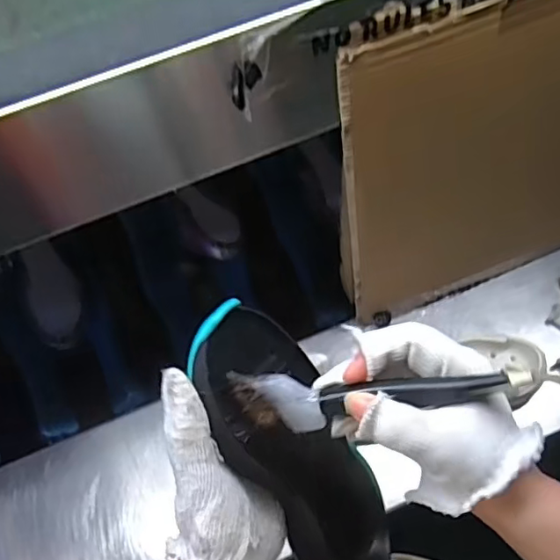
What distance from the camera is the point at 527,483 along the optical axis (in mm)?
281

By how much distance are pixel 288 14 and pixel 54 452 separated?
55.8 centimetres

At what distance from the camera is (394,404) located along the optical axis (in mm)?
284

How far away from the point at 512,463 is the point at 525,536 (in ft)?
0.178

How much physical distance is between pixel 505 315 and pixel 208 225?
1.287ft

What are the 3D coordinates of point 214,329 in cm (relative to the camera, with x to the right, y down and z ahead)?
(-3.4, 3.2, 32.0)

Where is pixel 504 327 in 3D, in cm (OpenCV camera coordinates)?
(29.0, 6.8, 71.9)

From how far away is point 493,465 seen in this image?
0.896ft

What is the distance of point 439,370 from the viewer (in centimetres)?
30.0

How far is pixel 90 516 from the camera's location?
0.655 metres

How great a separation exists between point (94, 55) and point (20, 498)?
1.742 feet

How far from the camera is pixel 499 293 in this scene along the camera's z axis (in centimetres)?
74.3

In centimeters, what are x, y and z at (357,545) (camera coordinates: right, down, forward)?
(5.4, 19.0, 37.1)

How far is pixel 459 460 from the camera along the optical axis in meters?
0.271

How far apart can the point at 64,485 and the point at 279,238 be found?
1.362ft

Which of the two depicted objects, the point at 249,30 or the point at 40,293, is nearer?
the point at 249,30

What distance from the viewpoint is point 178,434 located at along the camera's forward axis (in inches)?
12.11

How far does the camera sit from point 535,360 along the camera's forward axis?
2.112 ft

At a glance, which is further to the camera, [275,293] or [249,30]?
[275,293]

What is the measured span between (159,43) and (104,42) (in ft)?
0.097
